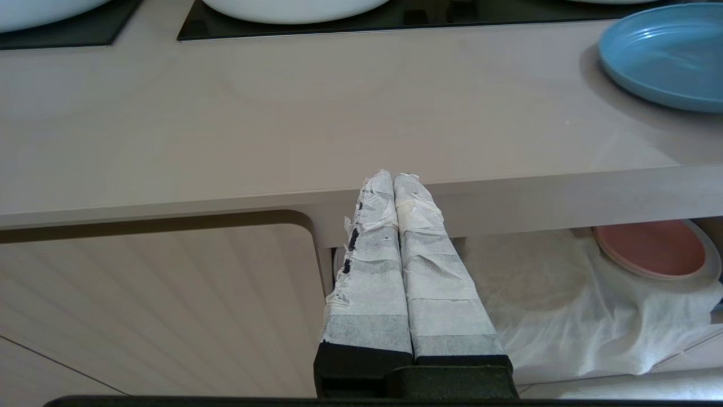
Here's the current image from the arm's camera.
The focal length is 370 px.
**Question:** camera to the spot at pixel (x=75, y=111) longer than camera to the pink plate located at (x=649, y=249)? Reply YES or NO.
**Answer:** NO

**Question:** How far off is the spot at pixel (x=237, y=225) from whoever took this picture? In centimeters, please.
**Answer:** 33.0

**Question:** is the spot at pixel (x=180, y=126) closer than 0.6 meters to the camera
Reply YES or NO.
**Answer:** YES

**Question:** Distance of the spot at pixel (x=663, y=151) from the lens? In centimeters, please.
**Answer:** 33.5

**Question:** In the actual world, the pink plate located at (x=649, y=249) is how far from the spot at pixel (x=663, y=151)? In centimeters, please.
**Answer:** 53.2

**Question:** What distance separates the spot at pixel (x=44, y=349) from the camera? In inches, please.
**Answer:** 18.8

